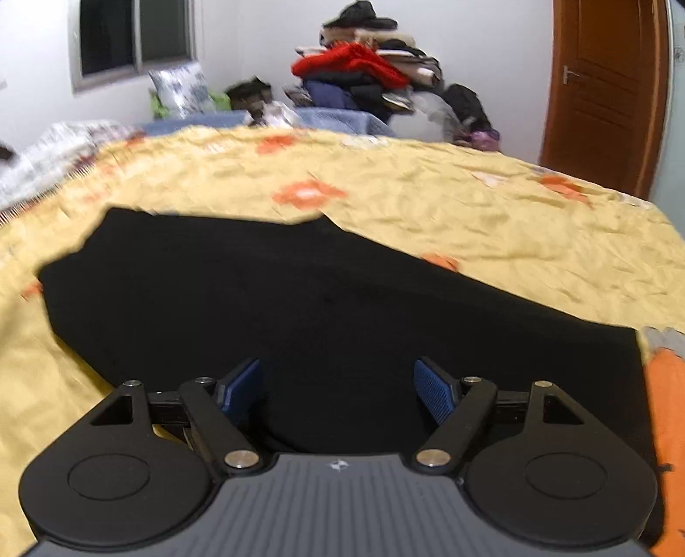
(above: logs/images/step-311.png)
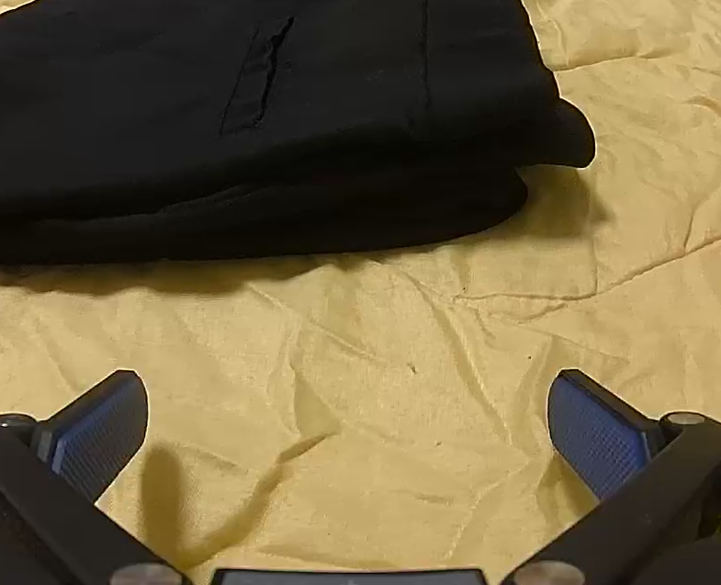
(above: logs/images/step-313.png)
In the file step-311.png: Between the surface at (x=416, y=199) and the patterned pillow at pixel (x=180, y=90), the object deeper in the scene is the patterned pillow at pixel (x=180, y=90).
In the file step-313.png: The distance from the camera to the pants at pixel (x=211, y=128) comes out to two hundred thirty-two millimetres.
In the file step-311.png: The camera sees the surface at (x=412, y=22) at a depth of one thousand seven hundred thirty-four millimetres.
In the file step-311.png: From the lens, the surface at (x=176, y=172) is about four hundred ninety-seven millimetres away.
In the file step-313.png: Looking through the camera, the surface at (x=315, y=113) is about two hundred eighteen millimetres away.
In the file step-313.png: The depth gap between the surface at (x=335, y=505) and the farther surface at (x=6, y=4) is two hundred fifty-nine millimetres.
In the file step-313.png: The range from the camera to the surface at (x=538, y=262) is two hundred fifteen millimetres.
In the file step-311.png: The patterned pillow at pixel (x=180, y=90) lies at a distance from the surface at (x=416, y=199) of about two thousand two hundred eighteen millimetres.
